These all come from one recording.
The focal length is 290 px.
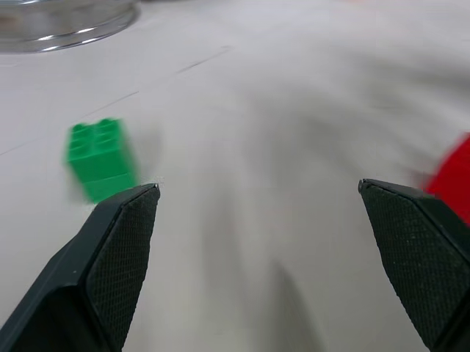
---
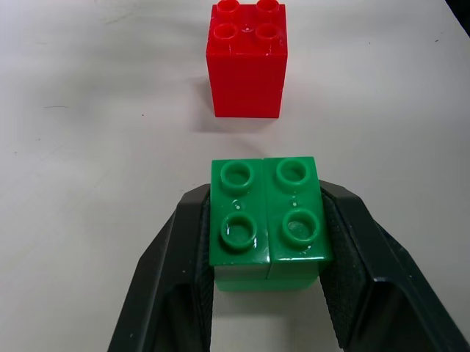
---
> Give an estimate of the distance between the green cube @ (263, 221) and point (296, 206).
1.0 centimetres
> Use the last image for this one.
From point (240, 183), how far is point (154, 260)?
3.3 centimetres
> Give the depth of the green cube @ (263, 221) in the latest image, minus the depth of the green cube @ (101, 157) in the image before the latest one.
-8.0 centimetres
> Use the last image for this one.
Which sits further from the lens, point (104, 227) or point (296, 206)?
point (104, 227)
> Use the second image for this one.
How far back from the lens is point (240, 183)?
8.5 centimetres
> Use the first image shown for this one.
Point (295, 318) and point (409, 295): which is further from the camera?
point (295, 318)
